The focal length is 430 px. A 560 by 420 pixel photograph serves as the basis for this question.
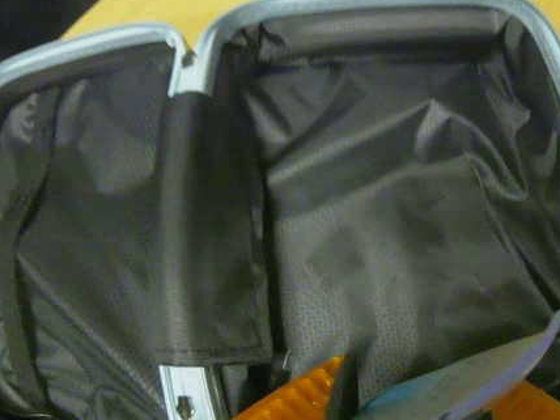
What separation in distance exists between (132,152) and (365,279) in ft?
0.529

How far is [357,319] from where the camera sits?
222 millimetres

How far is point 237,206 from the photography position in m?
0.223

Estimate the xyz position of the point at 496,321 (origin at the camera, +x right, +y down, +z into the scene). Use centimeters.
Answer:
(11.7, 7.3, 20.3)

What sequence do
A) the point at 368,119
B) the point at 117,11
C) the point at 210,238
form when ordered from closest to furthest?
the point at 210,238
the point at 368,119
the point at 117,11

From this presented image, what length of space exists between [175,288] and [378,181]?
13.7cm

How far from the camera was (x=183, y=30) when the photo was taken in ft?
1.090

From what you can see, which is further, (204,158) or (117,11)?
(117,11)

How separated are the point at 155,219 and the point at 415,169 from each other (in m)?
0.153

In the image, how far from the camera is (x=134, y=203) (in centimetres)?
23.1

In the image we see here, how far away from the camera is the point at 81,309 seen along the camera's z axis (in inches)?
8.45

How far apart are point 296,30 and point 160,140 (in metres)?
0.120

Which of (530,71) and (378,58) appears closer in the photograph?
(530,71)

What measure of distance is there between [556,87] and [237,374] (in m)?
0.245

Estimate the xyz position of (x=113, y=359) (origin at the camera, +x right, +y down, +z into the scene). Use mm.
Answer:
(-97, 89, 205)

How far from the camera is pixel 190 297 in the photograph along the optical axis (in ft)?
0.597

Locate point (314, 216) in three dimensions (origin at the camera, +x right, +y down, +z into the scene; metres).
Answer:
(0.020, 0.004, 0.247)

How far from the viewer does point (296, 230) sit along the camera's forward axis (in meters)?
0.247

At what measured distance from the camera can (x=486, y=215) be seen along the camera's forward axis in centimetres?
22.8

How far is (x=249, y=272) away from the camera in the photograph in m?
0.215

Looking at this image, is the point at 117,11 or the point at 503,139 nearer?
the point at 503,139

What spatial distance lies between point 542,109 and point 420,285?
0.464 ft

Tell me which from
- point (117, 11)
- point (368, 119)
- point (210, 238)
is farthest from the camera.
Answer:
point (117, 11)
